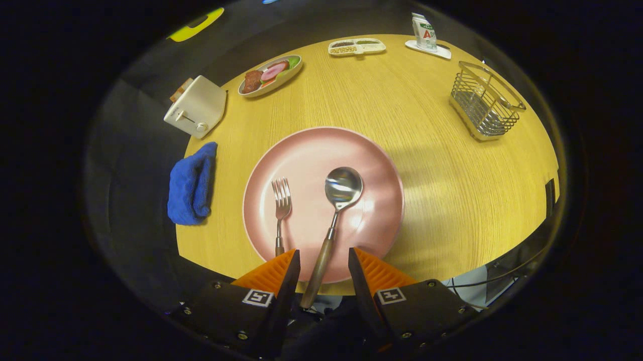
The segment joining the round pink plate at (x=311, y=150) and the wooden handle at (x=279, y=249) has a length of 145 mm.
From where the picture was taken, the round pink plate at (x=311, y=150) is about 204 mm away.
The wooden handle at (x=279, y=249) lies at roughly 175 mm from the camera.
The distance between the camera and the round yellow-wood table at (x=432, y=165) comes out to 159 mm.
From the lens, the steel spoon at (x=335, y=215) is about 173 mm away.
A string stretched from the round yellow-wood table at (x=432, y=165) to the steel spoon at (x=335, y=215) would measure 129 mm.
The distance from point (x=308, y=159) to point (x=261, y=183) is 74 mm.
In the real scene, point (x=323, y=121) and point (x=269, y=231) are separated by 191 mm, point to point.
